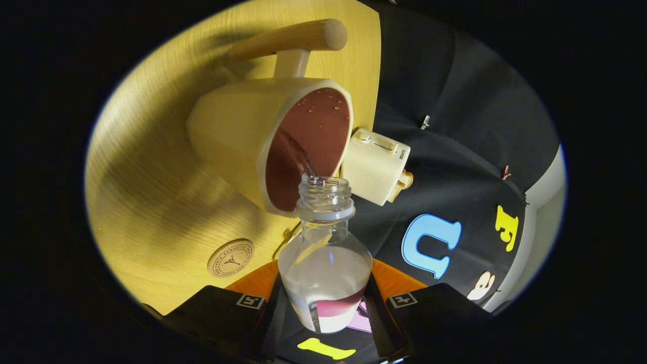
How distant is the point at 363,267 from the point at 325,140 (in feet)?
0.33

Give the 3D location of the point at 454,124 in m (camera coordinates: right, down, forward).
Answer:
(0.760, -0.442, 0.693)

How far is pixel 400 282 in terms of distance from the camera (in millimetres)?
84

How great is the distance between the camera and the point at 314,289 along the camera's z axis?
8.1 cm

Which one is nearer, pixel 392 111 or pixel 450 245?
pixel 450 245

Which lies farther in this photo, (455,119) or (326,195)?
(455,119)

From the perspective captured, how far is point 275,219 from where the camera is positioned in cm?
29.5

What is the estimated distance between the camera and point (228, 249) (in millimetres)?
197

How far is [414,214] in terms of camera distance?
659 mm

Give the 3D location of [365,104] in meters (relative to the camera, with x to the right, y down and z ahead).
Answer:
(0.117, -0.294, 0.434)

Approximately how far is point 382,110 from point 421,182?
0.61 meters

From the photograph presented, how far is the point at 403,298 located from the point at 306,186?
8.9cm

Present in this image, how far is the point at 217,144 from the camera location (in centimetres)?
6.0

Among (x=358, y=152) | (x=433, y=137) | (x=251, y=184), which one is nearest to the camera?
(x=251, y=184)

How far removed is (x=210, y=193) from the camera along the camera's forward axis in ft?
0.47

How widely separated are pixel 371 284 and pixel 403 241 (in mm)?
623

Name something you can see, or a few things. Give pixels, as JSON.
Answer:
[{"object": "bench", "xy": [146, 167]}]

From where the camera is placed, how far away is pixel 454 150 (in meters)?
0.78
